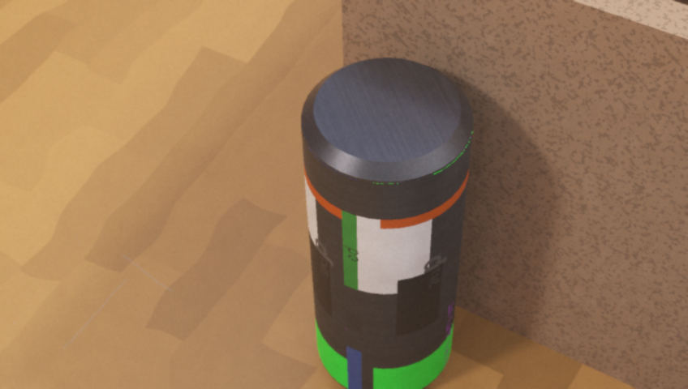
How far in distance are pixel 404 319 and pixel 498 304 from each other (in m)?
0.07

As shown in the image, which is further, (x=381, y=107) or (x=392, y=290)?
(x=392, y=290)

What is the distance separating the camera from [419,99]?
333 mm

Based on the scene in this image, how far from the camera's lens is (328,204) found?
1.102ft

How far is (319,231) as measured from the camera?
1.159ft

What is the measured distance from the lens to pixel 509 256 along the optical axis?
15.87 inches

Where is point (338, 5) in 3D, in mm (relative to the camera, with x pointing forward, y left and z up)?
(569, 3, 99)

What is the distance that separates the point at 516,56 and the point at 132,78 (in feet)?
0.85

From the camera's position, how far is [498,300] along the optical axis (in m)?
0.43

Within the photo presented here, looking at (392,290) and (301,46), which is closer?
(392,290)

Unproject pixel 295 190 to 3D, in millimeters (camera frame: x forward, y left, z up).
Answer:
(487, 22, 2)

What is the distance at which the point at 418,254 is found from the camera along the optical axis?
34.6 centimetres

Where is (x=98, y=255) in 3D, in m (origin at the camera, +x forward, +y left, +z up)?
(0.465, 0.105, -0.026)

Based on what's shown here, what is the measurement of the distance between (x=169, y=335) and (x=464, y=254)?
0.12 meters

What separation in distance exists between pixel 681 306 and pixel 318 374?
5.51 inches

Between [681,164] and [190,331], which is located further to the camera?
[190,331]

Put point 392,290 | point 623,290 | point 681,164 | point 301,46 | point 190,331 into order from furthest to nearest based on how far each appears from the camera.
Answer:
1. point 301,46
2. point 190,331
3. point 623,290
4. point 392,290
5. point 681,164

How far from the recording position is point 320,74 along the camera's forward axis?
53.5 centimetres

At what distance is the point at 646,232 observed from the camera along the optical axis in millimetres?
355

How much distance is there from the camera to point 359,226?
33.5 cm

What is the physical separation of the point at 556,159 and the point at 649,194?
31 mm

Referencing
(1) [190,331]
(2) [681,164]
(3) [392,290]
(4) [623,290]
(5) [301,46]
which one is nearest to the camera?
(2) [681,164]

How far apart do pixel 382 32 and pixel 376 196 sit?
0.06 meters
